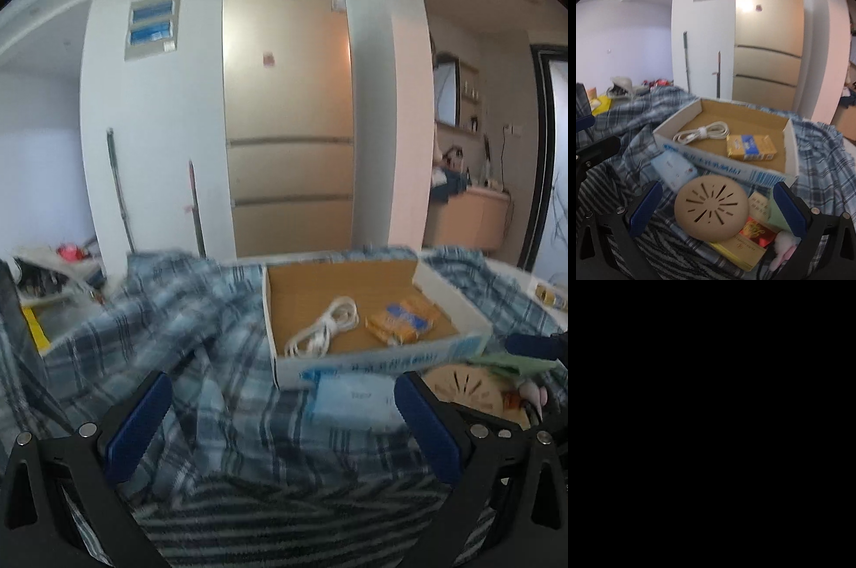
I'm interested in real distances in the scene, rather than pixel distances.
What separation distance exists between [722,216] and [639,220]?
81 mm

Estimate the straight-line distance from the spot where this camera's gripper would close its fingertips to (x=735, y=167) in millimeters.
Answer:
61

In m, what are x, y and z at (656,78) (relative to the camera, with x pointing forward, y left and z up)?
(2.804, 1.458, 1.529)

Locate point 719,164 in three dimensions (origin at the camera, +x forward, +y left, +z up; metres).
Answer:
(0.192, -0.006, -0.036)

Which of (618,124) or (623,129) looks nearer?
(623,129)

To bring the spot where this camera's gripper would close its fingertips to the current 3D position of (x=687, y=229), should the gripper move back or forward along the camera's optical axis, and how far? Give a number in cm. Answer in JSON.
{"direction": "back", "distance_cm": 2.3}

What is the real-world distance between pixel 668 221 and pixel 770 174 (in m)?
0.14

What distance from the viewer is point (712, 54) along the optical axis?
133.1cm

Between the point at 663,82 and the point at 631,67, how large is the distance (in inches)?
32.67

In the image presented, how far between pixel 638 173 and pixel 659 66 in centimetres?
337.9

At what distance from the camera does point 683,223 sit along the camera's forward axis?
11.0 cm

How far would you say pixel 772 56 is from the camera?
773 millimetres

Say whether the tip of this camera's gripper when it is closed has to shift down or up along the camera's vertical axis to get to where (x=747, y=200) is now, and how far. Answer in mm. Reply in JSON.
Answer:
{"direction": "down", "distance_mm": 25}

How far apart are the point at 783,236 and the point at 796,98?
5.385 feet

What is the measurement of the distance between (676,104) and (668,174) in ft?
0.94

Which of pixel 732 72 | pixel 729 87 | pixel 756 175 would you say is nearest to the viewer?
pixel 756 175

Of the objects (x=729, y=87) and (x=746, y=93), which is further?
(x=729, y=87)

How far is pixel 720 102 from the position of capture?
1.086 ft

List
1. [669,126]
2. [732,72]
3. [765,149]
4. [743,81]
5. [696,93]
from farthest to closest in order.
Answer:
[696,93], [732,72], [743,81], [669,126], [765,149]

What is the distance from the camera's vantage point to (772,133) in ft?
0.97

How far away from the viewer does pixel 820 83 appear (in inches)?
32.34

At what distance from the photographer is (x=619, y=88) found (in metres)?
0.40

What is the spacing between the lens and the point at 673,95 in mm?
435

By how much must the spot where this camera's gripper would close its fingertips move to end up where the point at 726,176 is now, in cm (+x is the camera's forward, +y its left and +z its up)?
(7.5, -1.5, -1.7)

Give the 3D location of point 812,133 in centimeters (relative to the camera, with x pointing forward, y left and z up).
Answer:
(26.9, -24.4, 2.0)

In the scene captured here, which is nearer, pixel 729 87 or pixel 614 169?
pixel 614 169

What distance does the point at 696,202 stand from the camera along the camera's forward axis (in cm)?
12.9
